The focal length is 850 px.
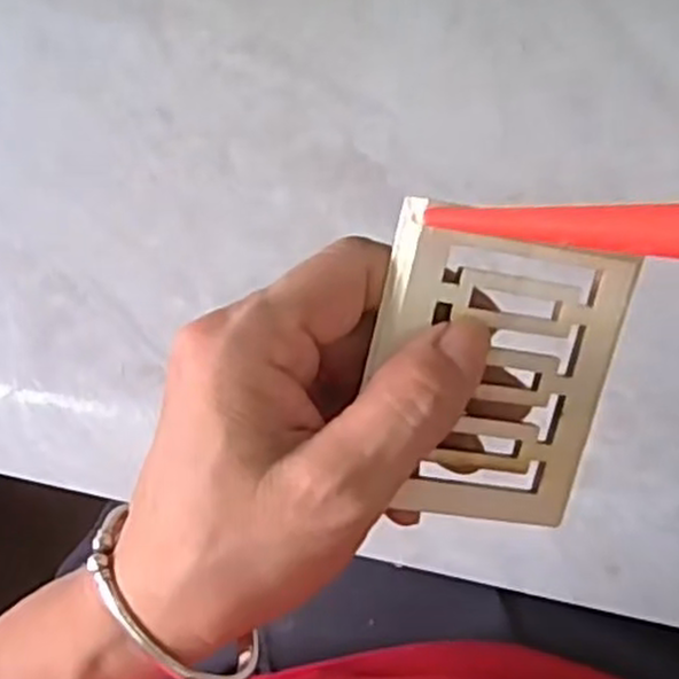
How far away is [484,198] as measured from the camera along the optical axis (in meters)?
0.351

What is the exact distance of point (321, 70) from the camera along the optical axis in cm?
34.8

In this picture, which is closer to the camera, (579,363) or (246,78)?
(579,363)

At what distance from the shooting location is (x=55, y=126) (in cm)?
34.5

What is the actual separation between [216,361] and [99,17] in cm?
21.7

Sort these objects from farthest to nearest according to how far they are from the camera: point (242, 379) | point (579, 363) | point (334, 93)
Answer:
point (334, 93) → point (579, 363) → point (242, 379)

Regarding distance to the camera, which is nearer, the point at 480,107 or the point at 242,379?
the point at 242,379

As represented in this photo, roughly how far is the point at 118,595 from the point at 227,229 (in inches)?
7.19

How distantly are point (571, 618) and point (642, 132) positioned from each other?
19.3cm

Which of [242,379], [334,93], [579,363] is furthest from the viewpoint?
[334,93]

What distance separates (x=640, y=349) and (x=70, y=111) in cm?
25.0

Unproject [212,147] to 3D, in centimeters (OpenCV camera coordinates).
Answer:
(-5.3, -7.9, 35.0)

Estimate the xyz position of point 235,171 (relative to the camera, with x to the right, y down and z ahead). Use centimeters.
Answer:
(-4.4, -6.9, 35.0)

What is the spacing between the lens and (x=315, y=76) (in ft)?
1.143

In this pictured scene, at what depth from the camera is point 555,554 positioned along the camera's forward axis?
353mm

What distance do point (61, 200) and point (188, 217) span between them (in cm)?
5.5

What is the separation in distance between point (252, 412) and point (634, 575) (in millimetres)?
219

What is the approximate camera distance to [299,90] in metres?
0.349

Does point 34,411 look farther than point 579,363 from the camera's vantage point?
Yes

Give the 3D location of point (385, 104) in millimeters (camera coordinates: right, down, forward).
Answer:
(17, -93, 348)

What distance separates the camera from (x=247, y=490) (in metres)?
0.193

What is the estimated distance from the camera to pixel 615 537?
1.160ft

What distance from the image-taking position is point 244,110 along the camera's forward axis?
0.349 m
